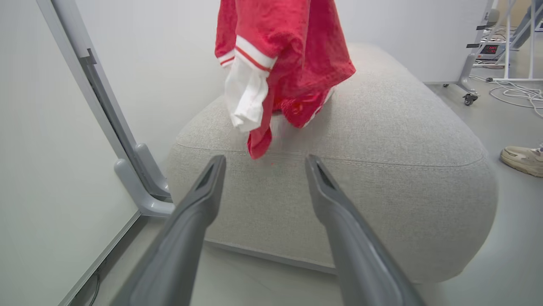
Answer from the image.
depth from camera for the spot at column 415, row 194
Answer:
It's 26 cm away.
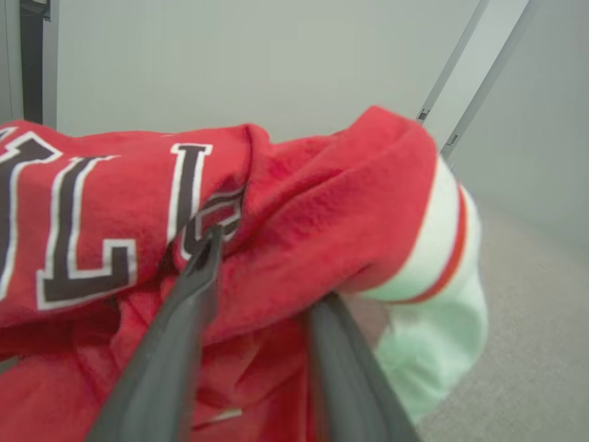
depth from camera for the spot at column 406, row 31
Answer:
It's 80 cm away.
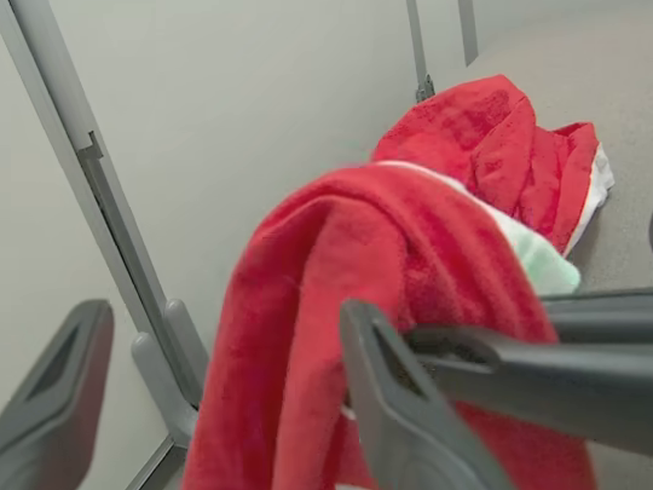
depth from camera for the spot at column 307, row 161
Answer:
It's 114 cm away.
